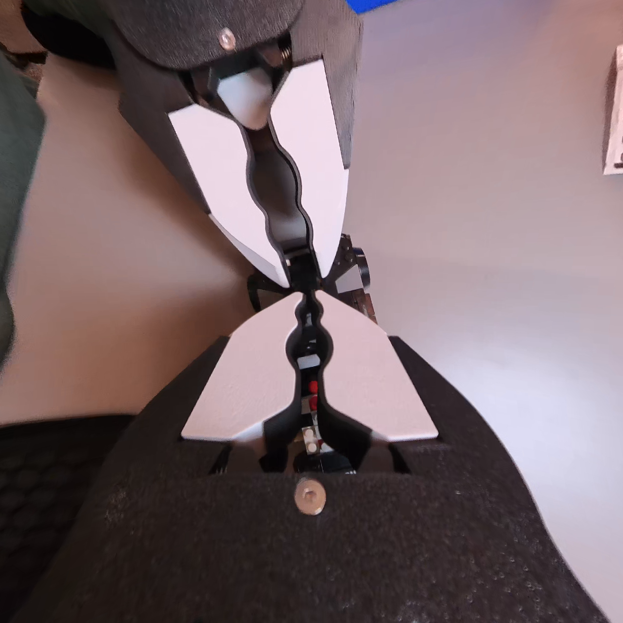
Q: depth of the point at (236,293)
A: 7.7 in
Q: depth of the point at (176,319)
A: 7.7 in
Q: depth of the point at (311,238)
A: 5.3 in
